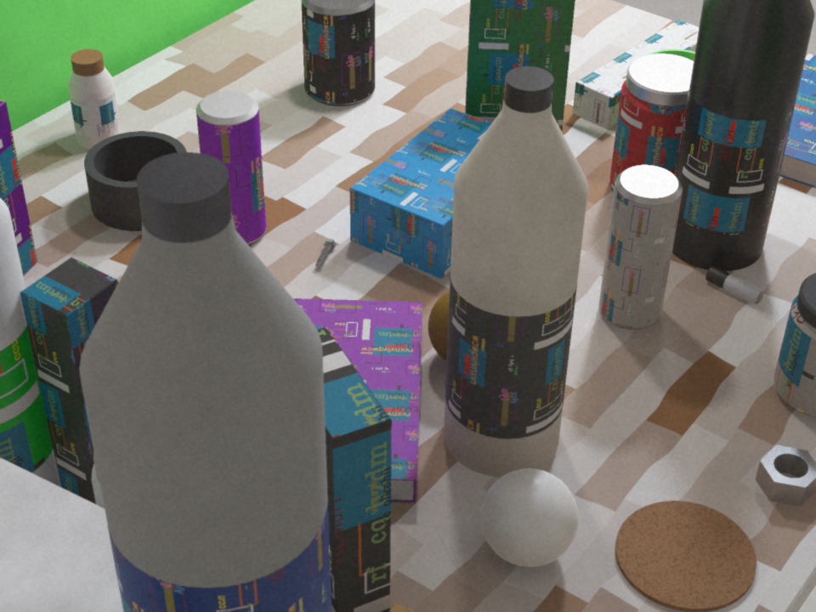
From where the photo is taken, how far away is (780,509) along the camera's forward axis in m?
0.999

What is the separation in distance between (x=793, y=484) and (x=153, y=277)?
65.6cm

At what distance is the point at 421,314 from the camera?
3.699ft

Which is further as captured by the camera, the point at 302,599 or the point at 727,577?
the point at 727,577

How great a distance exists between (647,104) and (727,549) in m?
0.435

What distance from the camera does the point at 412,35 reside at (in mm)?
1542

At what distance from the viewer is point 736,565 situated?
953mm

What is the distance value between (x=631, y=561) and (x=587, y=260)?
0.347m

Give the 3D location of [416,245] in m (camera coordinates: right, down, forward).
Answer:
(0.008, -0.053, 1.196)

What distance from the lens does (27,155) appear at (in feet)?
4.409

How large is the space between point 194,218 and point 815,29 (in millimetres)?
2682

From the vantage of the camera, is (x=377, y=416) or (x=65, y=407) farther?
(x=65, y=407)

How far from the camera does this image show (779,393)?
3.557 feet

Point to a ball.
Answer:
[529, 518]

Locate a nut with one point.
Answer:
[784, 484]

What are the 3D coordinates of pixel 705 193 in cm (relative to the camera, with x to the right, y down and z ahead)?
(25.3, -9.6, 117.2)

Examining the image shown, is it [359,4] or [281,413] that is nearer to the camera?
[281,413]

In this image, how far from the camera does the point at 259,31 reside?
1.544 meters

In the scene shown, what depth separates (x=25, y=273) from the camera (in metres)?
1.199
